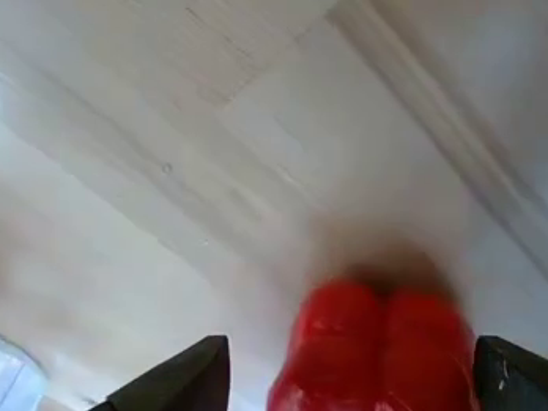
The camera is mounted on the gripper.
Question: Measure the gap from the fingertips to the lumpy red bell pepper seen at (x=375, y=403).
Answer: 9 mm.

